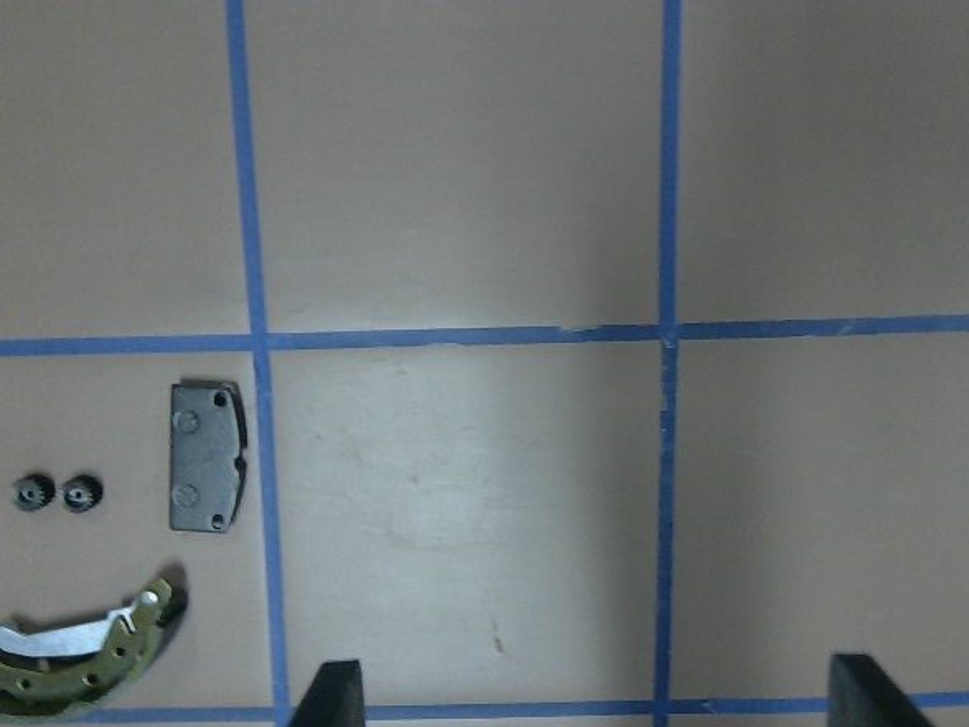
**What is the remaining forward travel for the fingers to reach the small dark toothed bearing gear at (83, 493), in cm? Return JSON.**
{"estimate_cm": 29.2}

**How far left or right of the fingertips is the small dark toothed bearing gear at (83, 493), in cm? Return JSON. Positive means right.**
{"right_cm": -28.3}

